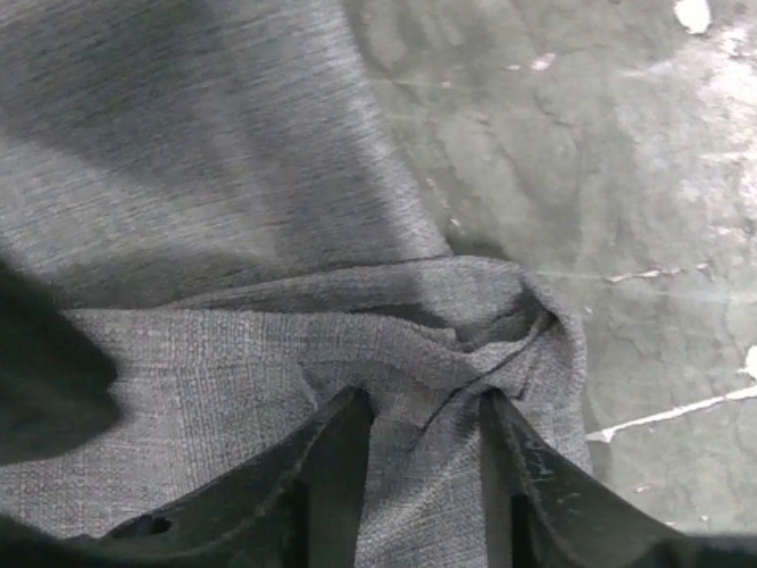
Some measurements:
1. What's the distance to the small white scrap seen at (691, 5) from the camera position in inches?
5
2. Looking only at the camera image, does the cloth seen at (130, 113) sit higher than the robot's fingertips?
yes
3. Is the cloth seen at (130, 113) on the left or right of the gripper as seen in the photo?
left
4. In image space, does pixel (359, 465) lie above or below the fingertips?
below
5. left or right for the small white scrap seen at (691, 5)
right
